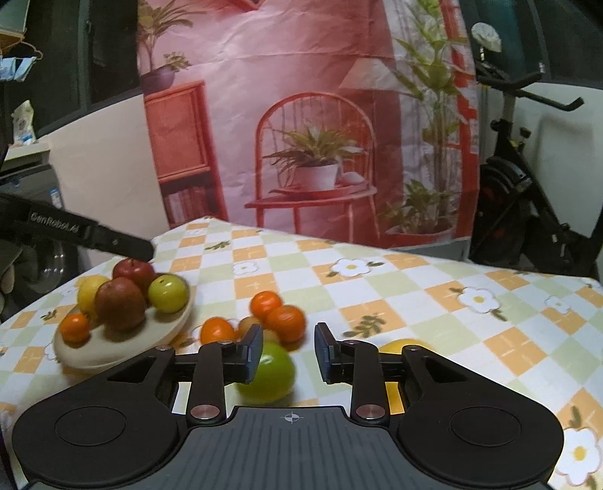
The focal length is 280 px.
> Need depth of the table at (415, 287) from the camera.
32 centimeters
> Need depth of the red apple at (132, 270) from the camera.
32 centimeters
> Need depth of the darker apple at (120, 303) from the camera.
27 centimeters
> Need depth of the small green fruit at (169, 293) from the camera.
30 centimeters
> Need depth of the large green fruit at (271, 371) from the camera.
19 centimeters
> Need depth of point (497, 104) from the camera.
83 centimeters
